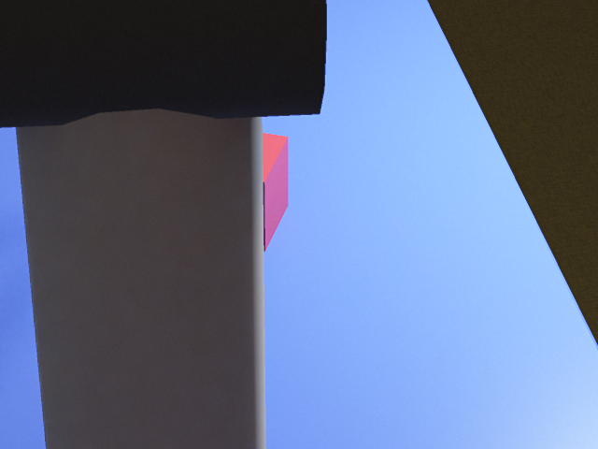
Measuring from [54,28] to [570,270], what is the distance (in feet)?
5.777

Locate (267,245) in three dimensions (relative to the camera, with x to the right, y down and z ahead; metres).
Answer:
(-0.015, 0.010, 0.997)

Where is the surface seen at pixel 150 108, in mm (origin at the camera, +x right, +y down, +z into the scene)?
(-33, -26, 457)

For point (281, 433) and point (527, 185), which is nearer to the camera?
point (281, 433)

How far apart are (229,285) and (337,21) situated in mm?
692

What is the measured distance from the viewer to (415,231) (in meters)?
1.007

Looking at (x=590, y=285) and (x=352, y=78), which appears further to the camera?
(x=590, y=285)

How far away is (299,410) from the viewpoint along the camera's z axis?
2.946 ft

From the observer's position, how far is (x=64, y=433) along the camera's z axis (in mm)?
525

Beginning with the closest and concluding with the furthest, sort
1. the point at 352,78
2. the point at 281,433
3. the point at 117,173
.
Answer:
1. the point at 117,173
2. the point at 281,433
3. the point at 352,78

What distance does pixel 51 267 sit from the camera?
0.494 m

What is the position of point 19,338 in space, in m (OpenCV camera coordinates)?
(-0.129, 0.052, 0.939)

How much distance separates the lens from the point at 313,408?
89.9 centimetres

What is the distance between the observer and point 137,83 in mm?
446

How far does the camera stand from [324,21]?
437 mm

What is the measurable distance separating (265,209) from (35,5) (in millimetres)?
553

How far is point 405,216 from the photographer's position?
3.339ft

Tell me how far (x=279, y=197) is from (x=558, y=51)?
1570 mm

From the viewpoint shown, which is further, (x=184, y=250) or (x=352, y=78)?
(x=352, y=78)

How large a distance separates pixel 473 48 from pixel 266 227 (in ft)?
5.177

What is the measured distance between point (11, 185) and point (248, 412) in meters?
0.533

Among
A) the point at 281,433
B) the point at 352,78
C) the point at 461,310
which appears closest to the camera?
the point at 281,433

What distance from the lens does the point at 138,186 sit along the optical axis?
46.9 cm
